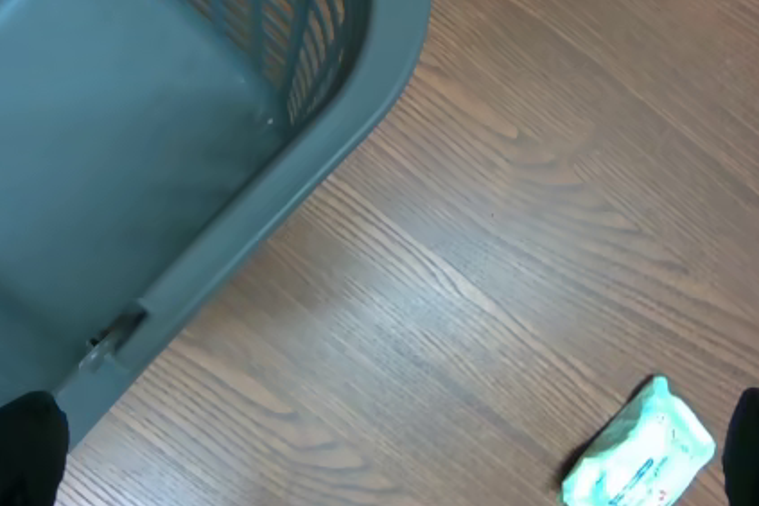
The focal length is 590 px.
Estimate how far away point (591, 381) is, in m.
0.47
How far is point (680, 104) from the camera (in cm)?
49.6
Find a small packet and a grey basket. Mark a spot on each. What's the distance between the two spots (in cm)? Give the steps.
Small packet: at (637, 467), depth ≈ 44.9 cm
Grey basket: at (104, 65), depth ≈ 43.9 cm
Difference in the image plane ≈ 51.2 cm
Depth difference = 44.9 - 43.9 = 1.0 cm
Total distance = √(difference in the image plane² + depth difference²) = √(51.2² + 1.0²) = 51.2 cm
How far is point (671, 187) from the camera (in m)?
0.49
